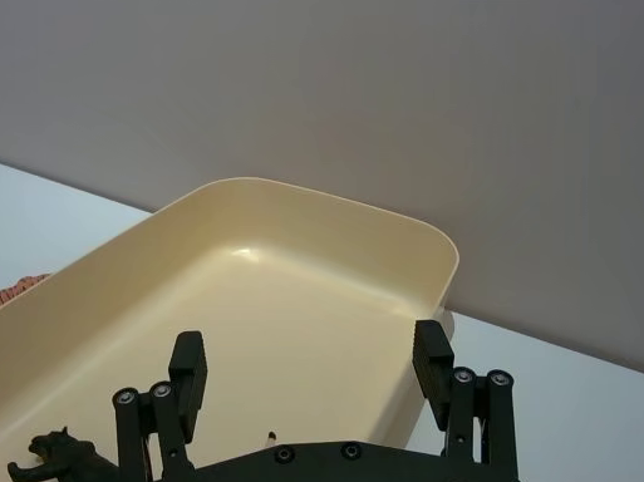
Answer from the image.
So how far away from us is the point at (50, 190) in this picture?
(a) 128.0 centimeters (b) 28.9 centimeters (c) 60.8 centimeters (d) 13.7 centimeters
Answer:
c
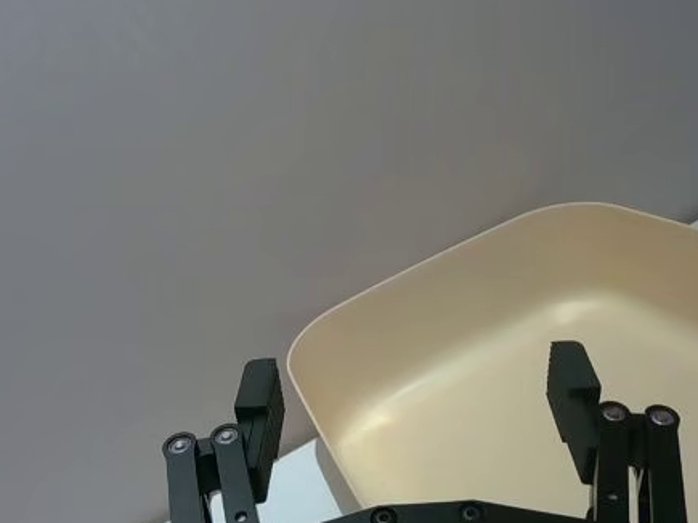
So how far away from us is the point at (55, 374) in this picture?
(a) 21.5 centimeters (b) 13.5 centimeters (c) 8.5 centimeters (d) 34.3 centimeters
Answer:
d
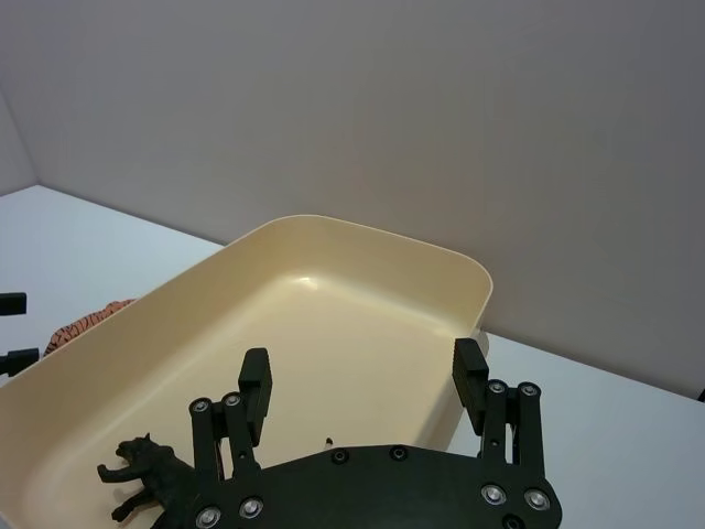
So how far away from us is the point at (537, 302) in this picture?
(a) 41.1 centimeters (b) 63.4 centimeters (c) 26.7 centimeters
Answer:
a
